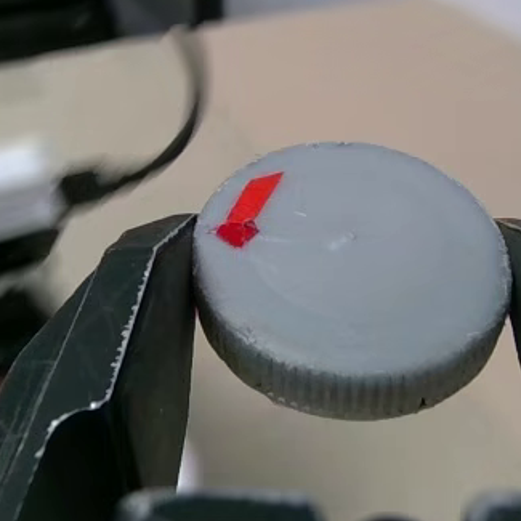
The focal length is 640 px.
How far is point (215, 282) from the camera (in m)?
0.089
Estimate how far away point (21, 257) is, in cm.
20.8
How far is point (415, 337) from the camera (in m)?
0.083
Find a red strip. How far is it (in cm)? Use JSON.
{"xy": [236, 230], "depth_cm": 9.7}
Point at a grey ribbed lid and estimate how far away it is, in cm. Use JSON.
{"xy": [355, 266], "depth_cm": 9.2}
